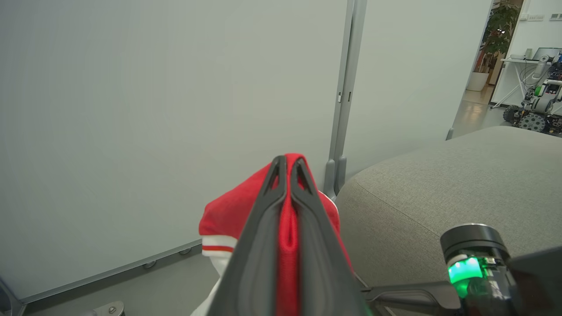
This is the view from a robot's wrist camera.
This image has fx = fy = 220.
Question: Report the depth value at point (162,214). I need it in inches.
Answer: 22.4 in

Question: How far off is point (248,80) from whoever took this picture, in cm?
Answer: 55.4 cm

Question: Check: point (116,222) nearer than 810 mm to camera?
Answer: Yes

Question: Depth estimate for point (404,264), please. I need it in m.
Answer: 0.401 m

